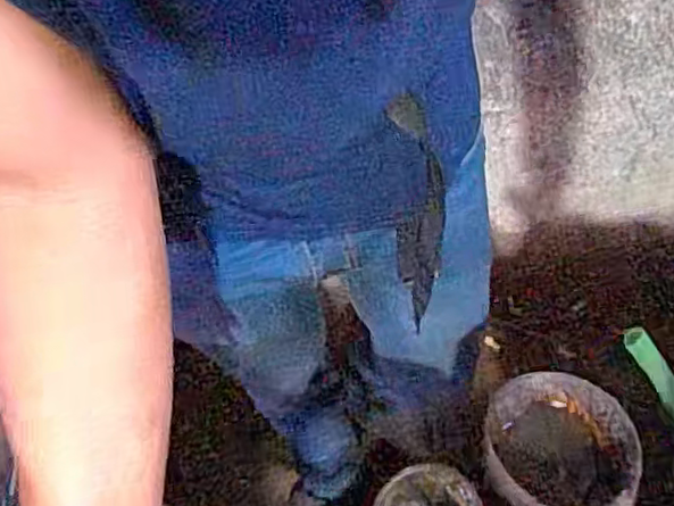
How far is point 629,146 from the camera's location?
1.081 metres

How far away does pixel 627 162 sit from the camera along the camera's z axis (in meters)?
1.117

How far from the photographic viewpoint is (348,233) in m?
0.574

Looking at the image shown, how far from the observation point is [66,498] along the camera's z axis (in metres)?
0.331

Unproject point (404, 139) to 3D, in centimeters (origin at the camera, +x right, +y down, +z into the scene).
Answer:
(4.9, -8.1, 46.7)

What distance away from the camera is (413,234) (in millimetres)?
587

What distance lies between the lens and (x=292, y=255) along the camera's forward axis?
1.907ft

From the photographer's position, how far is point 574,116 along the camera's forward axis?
1022 millimetres

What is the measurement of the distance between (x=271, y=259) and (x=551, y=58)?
0.567 metres

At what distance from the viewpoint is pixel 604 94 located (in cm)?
98.3

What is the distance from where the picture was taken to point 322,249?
1.912ft

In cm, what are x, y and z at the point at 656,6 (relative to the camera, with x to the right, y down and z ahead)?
(43.6, -33.6, 86.1)

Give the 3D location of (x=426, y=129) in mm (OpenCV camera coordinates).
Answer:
(63, -86, 457)
